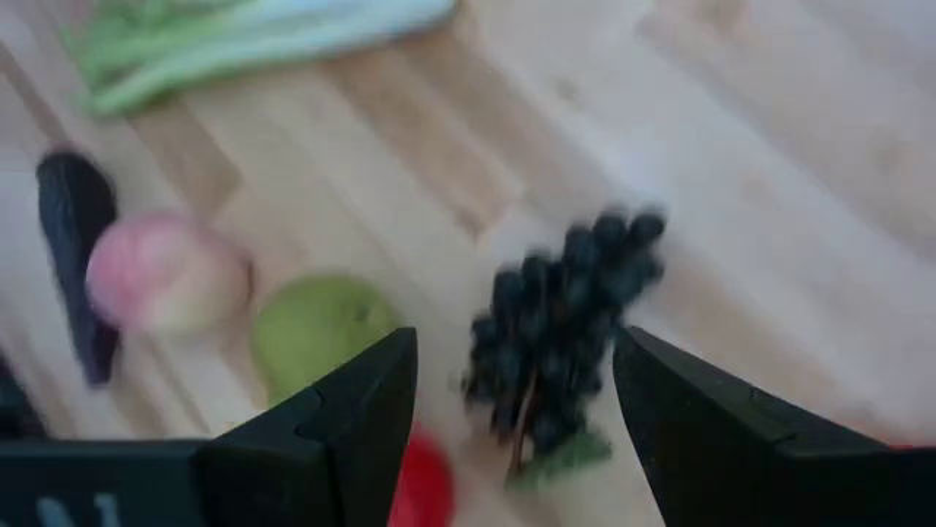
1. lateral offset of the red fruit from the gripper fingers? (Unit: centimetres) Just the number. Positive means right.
-3
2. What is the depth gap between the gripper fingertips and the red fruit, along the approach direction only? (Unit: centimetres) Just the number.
7
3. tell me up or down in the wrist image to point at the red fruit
down
